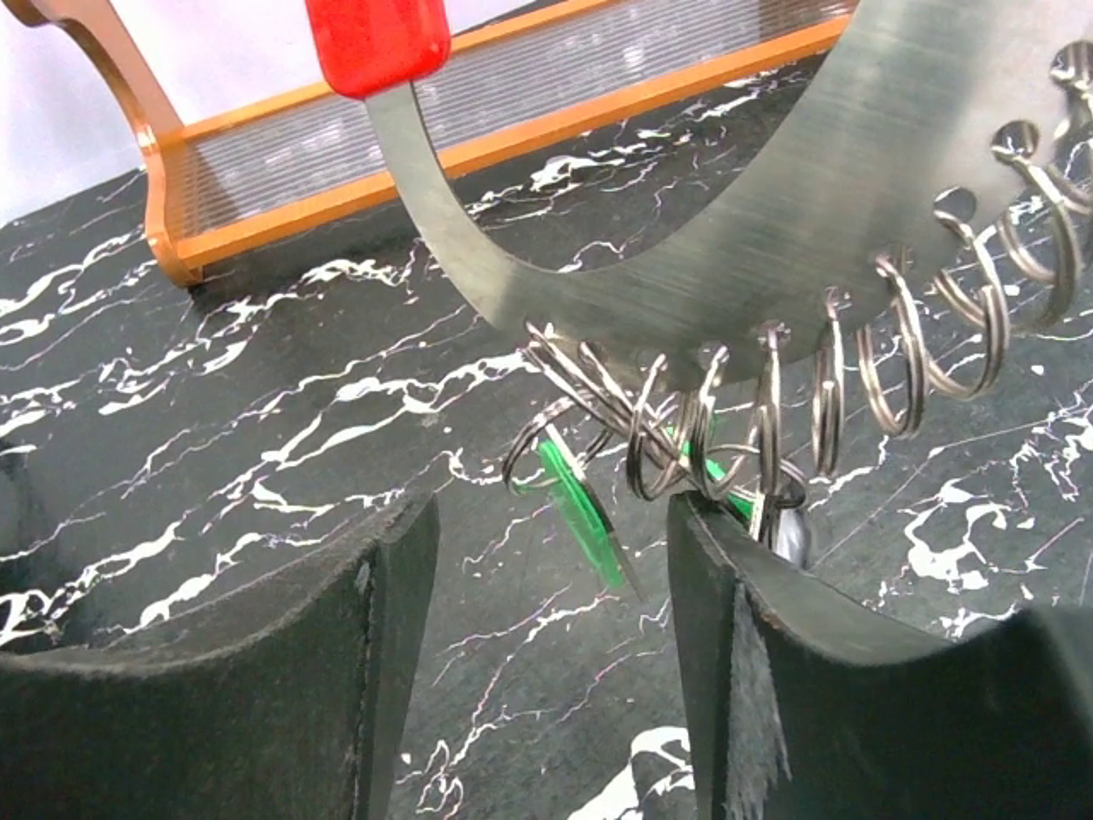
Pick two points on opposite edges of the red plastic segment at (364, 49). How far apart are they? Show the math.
Real span: about 1.6 cm
Edges: (316, 49), (450, 49)
Span in the image = 450 - 316 = 134 px
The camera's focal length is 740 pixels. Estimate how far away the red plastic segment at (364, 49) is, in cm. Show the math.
Distance from the camera = focal length * real span / span in the image = 740 * 1.6 / 134 = 8.8 cm
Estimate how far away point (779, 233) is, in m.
0.095
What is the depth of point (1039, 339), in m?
0.301
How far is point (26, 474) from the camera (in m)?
0.349
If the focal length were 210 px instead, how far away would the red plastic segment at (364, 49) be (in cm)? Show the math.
Distance from the camera = focal length * real span / span in the image = 210 * 1.6 / 134 = 2.5 cm
